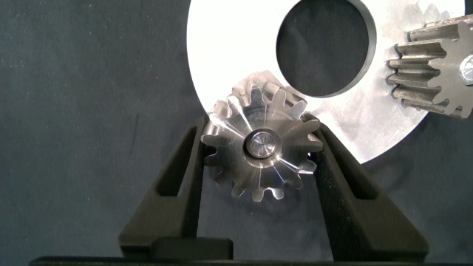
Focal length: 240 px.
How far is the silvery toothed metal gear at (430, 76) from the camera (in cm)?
10.8
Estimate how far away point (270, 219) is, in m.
0.15
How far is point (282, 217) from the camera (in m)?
0.15
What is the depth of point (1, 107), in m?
0.13
